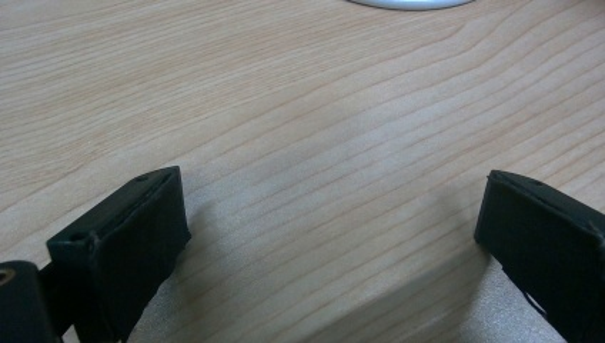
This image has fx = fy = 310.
### Give the 3D distance separating pixel (x=34, y=136) and pixel (x=387, y=317). In cm, please. Return JSON.
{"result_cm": 13.8}

### Depth estimate for pixel (x=428, y=306), please. In cm, please. Return JSON.
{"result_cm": 9.2}

### Looking at this photo, what's the depth of pixel (x=34, y=136) in cm? Return JSON.
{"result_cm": 11.4}

### how far away is pixel (x=173, y=55) from the camera in this shot
In cm, please. Return JSON.
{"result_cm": 13.1}

